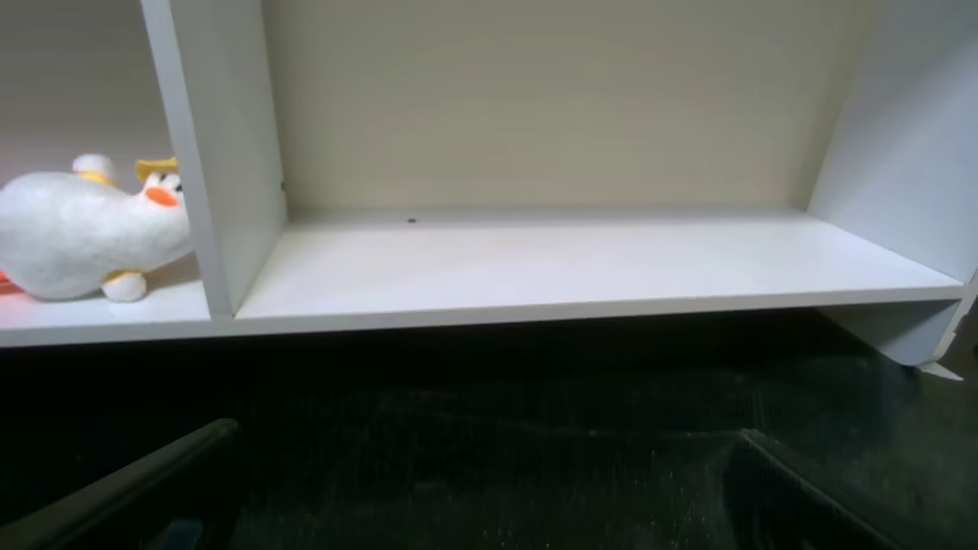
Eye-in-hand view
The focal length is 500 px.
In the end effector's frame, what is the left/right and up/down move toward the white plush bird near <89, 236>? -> 23.0 centimetres to the left, then 3.8 centimetres down.
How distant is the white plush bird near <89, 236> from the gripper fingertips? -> 29.7 centimetres.
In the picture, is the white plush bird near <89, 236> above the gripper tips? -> Yes.
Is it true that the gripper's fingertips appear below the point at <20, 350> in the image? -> Yes.
